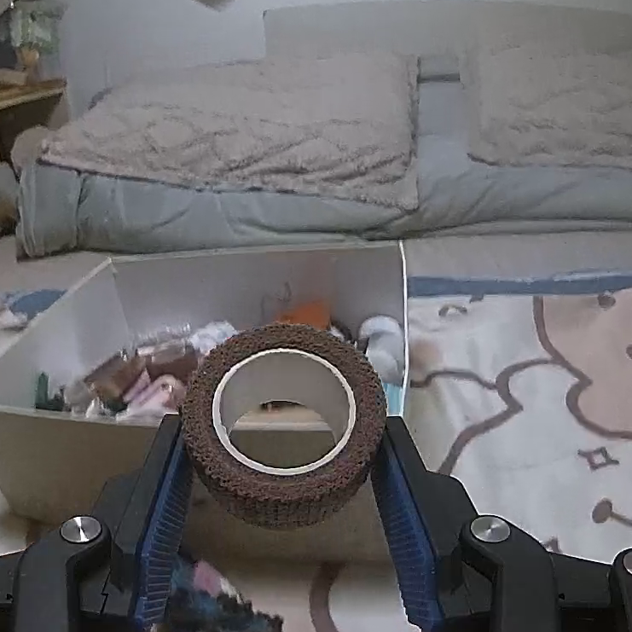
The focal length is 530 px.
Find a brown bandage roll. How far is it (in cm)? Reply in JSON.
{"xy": [305, 365], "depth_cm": 12.4}
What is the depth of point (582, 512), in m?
0.288
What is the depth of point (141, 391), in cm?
41.5
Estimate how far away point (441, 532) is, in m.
0.075
